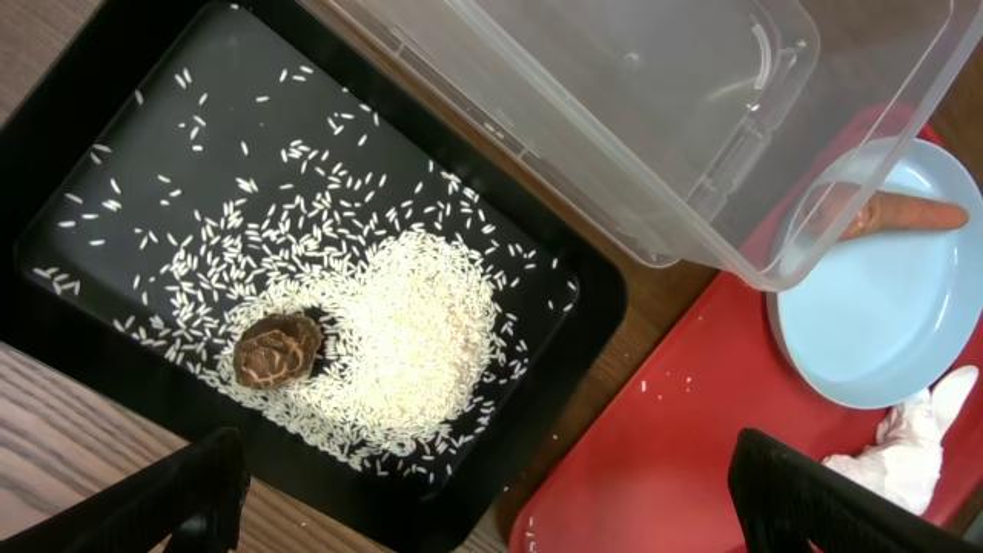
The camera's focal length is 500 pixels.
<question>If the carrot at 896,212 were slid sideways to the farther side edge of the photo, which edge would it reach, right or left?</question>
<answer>left</answer>
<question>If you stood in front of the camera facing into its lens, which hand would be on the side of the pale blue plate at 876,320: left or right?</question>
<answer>left</answer>
